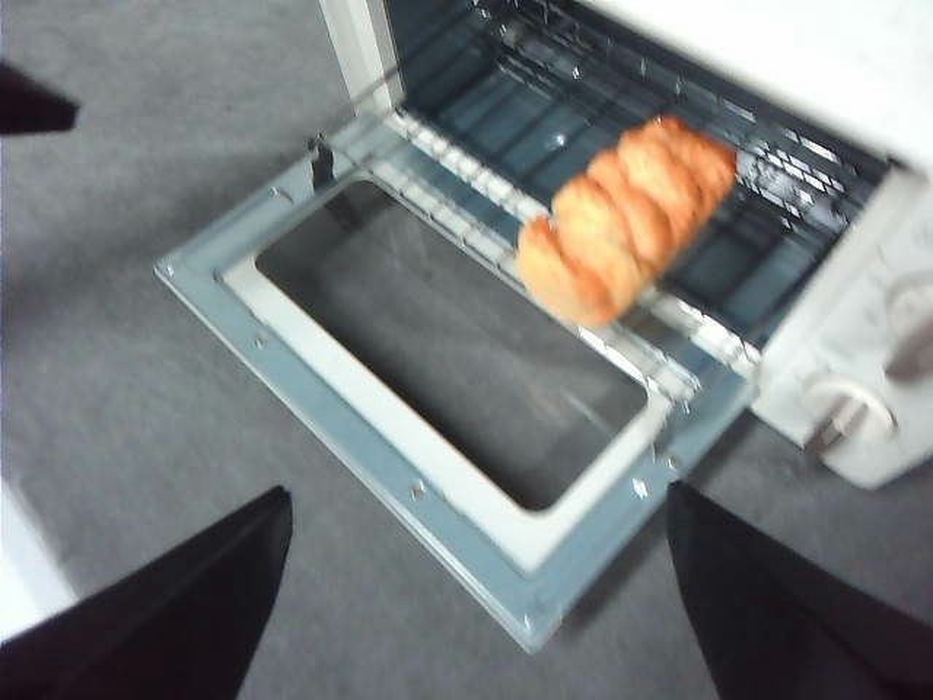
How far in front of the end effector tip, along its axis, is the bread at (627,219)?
Approx. 0.177 metres
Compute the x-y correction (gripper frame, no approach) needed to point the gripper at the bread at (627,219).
0.063 metres to the right, 0.022 metres up
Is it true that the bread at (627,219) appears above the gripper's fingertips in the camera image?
Yes
